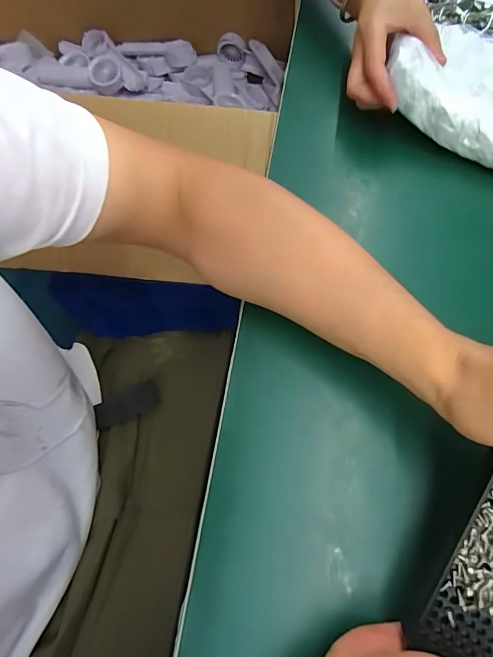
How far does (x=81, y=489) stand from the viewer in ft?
1.244

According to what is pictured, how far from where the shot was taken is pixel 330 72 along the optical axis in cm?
45.0

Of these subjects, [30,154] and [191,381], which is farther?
[191,381]

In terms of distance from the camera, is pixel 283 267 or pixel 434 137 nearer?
pixel 283 267

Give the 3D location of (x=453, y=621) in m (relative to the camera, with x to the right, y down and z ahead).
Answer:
(0.111, 0.152, 0.188)

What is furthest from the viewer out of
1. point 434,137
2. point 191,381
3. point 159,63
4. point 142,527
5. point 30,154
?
point 159,63

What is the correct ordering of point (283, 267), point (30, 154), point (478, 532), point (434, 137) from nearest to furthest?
point (478, 532) → point (30, 154) → point (283, 267) → point (434, 137)

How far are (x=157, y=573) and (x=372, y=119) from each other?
525 millimetres

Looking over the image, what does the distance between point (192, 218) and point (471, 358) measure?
0.217 meters

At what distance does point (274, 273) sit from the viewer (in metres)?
0.281

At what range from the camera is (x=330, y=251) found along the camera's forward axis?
259 mm

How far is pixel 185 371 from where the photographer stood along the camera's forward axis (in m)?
0.481

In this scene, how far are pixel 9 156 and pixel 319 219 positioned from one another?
184mm

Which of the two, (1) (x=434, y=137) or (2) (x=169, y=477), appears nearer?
(1) (x=434, y=137)

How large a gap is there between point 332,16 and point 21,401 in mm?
548

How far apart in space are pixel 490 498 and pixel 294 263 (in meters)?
0.184

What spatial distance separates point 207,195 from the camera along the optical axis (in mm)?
287

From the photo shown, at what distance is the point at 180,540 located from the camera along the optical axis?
41.5 centimetres

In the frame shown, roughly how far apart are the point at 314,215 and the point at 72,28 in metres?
1.010

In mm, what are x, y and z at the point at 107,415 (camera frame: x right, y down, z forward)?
(-131, 89, 437)

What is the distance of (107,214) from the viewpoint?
32.0 cm

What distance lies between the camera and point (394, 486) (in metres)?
0.272

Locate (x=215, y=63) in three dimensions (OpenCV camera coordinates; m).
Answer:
(-0.047, -0.583, 0.857)
